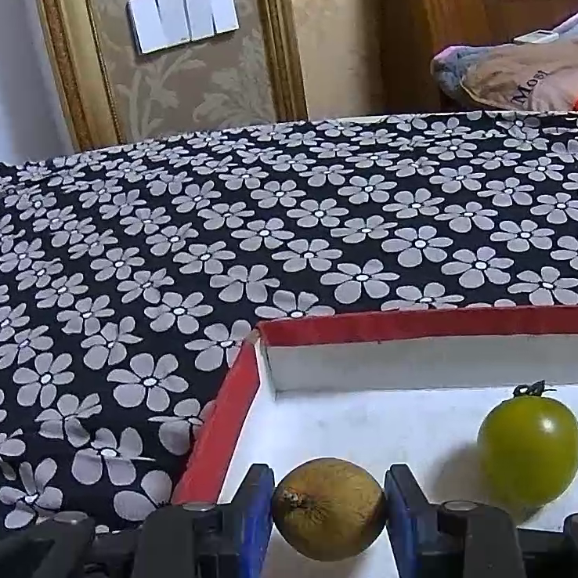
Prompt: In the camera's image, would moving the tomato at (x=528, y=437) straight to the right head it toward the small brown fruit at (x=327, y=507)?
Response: no

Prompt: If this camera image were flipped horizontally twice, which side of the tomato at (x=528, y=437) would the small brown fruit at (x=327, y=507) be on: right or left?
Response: left

